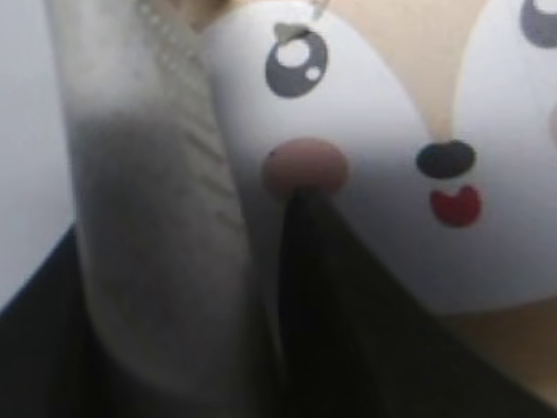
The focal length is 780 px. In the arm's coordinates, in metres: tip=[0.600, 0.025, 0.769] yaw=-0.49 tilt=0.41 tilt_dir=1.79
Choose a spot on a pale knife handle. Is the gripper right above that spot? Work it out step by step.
Pale knife handle: pixel (159, 223)
Going straight down, the gripper lands at: (210, 262)
Offset right in the image ~ 0.004 m
Offset up in the image ~ 0.017 m
Image right, in the arm's axes = (cos(yaw), sin(yaw)) = (cos(-0.49), sin(-0.49)) = (0.882, -0.471)
Image up, in the arm's axes = (-sin(yaw), cos(yaw)) = (0.471, 0.882)
Move = offset right * image right + offset up * image up = 0.004 * (0.882, -0.471) + 0.017 * (0.471, 0.882) = (0.012, 0.013) m
Goal = tip + move = (0.600, 0.025) + (0.012, 0.013) = (0.612, 0.038) m
Distance to move = sqrt(0.012**2 + 0.013**2) = 0.018 m
Lined up (within 0.02 m)? 0.018 < 0.02, so yes
